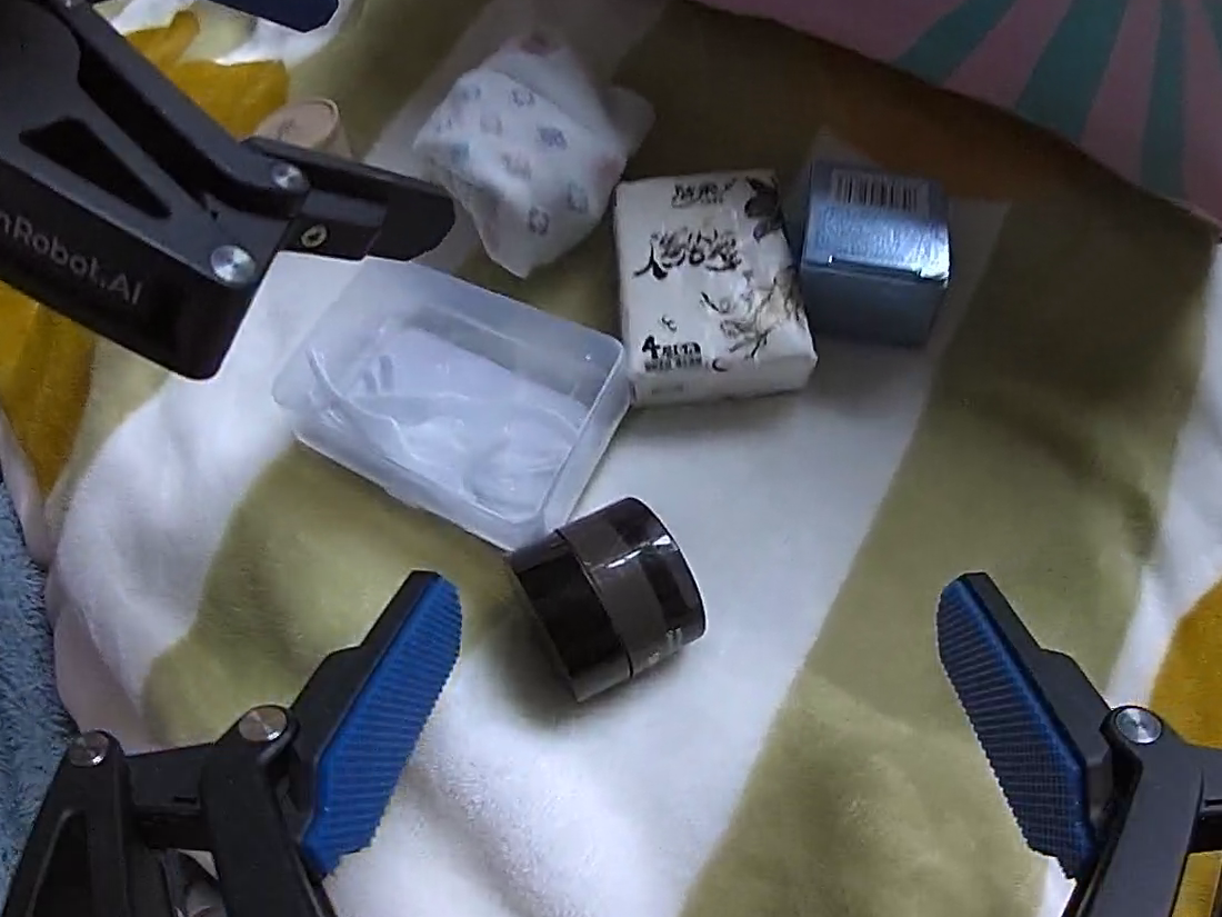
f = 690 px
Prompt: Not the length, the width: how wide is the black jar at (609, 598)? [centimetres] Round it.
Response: 3 cm

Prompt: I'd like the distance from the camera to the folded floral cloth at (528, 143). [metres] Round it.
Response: 0.17 m

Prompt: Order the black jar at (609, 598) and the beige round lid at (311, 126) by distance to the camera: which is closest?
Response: The black jar

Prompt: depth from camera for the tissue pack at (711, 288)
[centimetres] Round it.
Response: 17 cm

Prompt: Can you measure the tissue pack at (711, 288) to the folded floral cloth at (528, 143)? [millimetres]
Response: 63 mm

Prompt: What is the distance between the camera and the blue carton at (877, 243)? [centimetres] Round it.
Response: 16 cm

